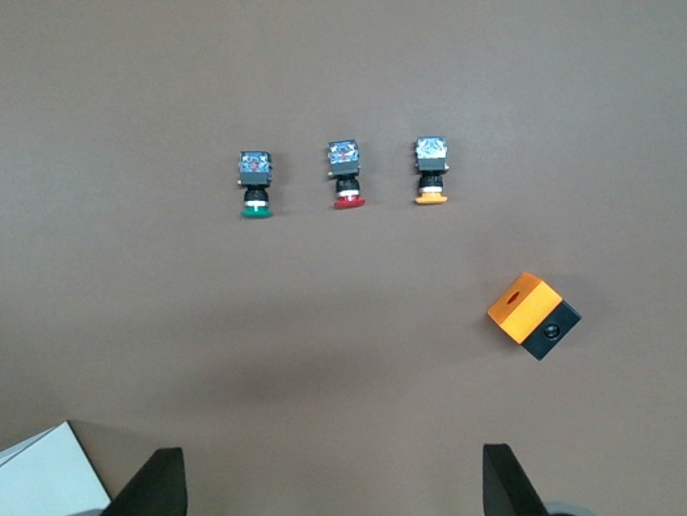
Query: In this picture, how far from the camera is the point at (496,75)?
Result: The distance between the lens and the point at (496,75) is 24.1 inches.
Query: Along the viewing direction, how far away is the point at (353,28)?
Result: The point at (353,28) sits 24.2 inches from the camera.
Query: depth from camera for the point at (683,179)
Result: From where the picture was taken, the point at (683,179) is about 24.0 inches away.
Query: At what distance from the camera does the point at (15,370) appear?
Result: Along the camera's viewing axis, the point at (15,370) is 27.5 inches out.
